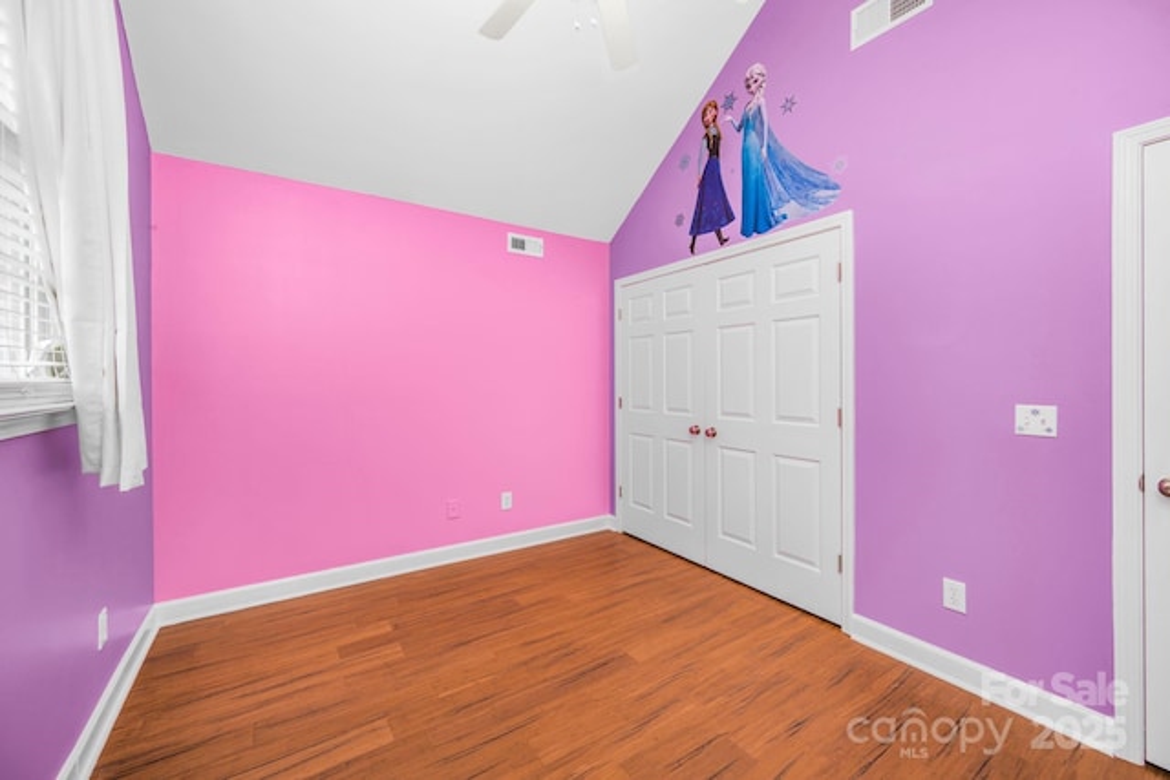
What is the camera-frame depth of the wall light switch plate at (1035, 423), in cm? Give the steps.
Opposite edges: (1013, 420), (1058, 420)
Physical span across the line of sight ≈ 16.7 cm
Apparent span = 1058 − 1013 = 45 px
Focal length ≈ 450 px
Distance from the camera = focal length × physical span ÷ apparent span = 450 × 16.7 ÷ 45 = 167.0 cm
